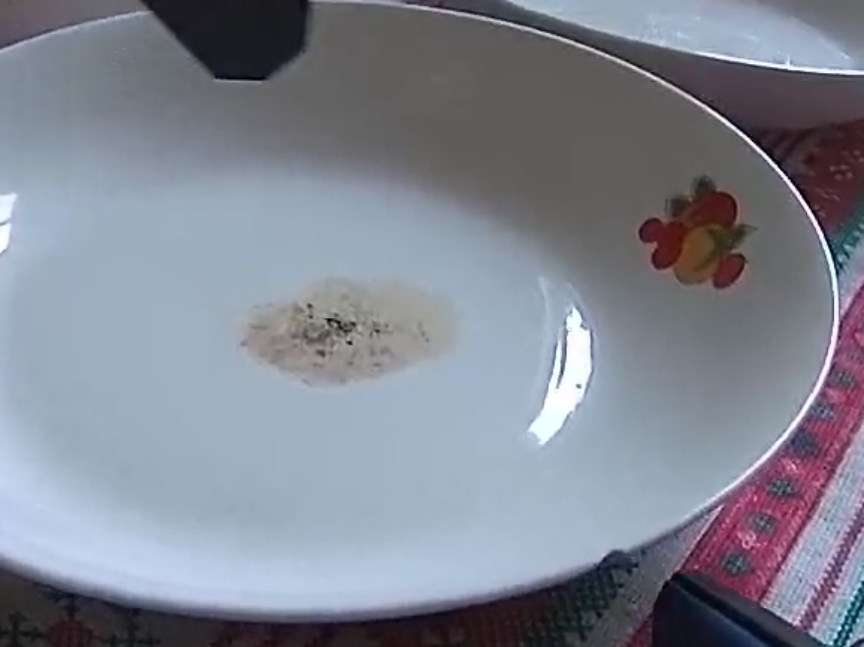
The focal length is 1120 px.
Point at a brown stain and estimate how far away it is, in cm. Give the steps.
Pixel: (305, 296)
Edges: (244, 333), (449, 333)
Apparent size = 449 − 244 = 205 px
Real size ≈ 3.7 cm
Distance = focal length × real size / apparent size = 1120 × 3.7 / 205 = 20.2 cm
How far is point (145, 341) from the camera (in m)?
0.201
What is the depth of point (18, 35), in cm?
28.5
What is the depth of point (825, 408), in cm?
19.5
